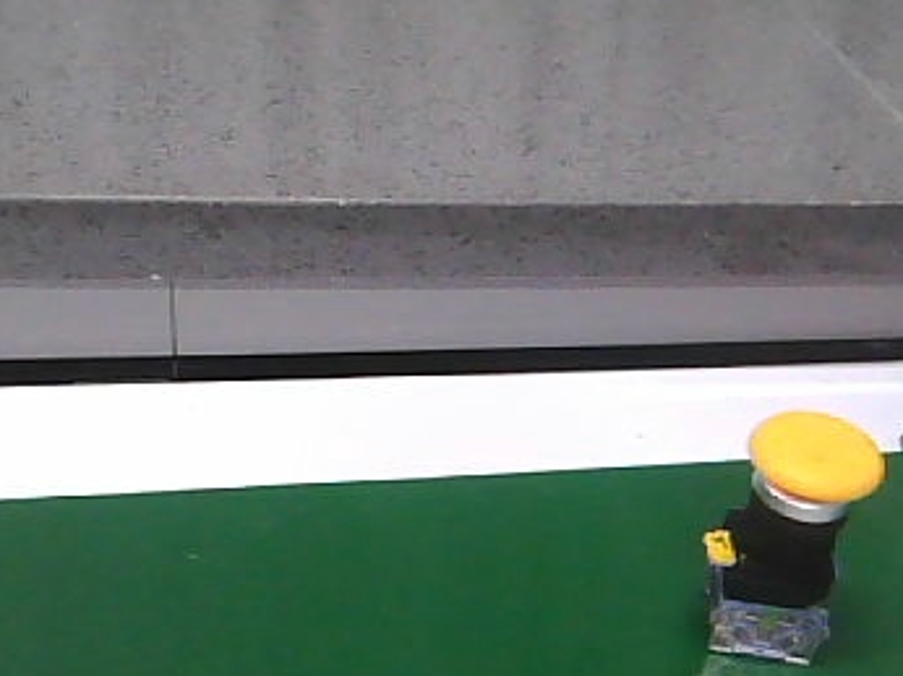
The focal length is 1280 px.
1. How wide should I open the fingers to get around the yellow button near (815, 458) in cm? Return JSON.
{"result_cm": 3.7}
